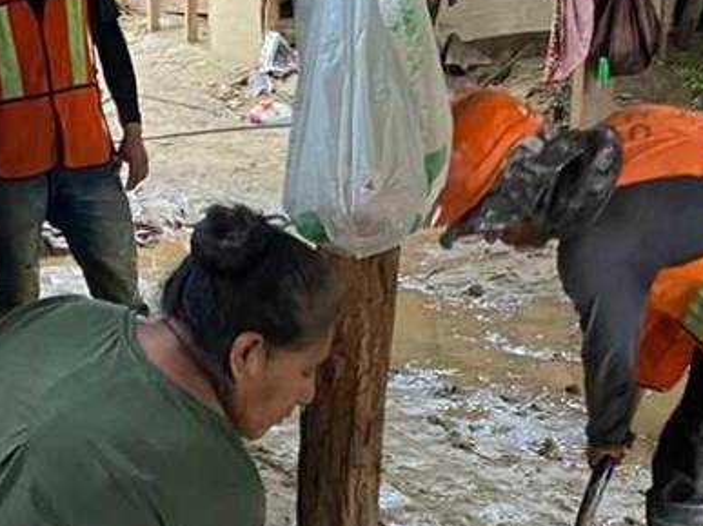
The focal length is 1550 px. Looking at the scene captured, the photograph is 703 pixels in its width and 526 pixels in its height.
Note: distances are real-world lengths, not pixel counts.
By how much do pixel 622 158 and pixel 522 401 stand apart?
283 cm

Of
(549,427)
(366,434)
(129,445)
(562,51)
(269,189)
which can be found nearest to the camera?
(129,445)

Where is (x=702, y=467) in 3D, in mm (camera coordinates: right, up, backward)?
(828, -493, -3850)

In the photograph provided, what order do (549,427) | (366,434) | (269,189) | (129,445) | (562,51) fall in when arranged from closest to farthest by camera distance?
1. (129,445)
2. (366,434)
3. (549,427)
4. (562,51)
5. (269,189)

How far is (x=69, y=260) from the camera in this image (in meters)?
7.40

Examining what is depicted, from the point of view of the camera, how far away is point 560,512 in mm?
4939

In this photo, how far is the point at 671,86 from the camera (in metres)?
10.2

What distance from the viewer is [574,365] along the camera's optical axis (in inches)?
248

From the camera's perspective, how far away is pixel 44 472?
2.01m

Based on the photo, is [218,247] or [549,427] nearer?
[218,247]

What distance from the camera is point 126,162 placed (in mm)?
5176

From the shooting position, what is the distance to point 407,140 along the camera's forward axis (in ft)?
8.82

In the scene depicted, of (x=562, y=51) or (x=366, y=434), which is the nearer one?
(x=366, y=434)

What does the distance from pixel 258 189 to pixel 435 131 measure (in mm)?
6140

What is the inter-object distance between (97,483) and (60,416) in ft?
0.35

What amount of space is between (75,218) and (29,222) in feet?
0.49

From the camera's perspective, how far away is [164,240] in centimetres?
791

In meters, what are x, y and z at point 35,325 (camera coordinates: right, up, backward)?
(-0.47, -0.09, -2.27)

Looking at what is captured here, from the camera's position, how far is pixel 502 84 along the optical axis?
10.3 metres

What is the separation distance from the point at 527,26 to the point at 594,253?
7679mm

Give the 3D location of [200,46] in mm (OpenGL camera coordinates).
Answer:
(-1227, 1753, -12685)

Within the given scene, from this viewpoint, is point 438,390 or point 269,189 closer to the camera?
point 438,390

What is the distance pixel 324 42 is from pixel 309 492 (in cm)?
83
